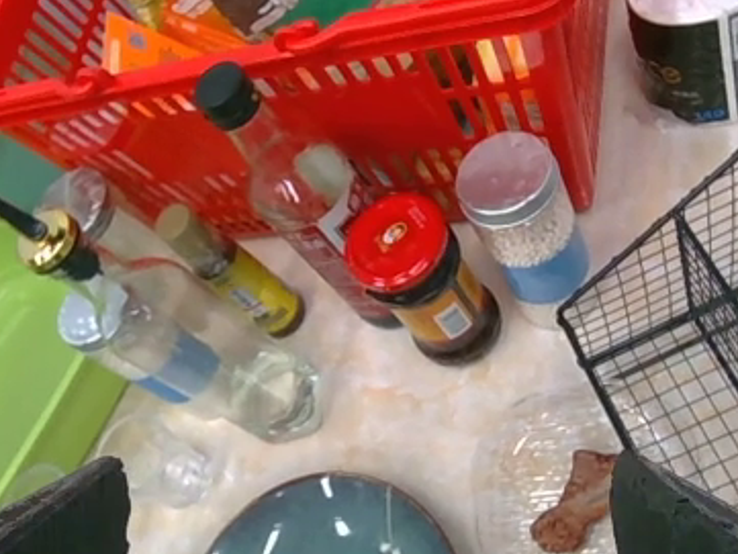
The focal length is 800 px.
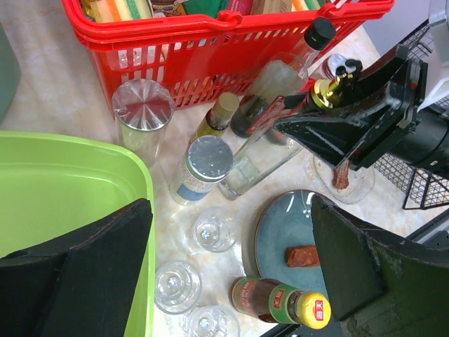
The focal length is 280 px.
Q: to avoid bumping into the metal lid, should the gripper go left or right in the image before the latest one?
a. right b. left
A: b. left
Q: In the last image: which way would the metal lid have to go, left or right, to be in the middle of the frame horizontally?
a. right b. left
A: a. right
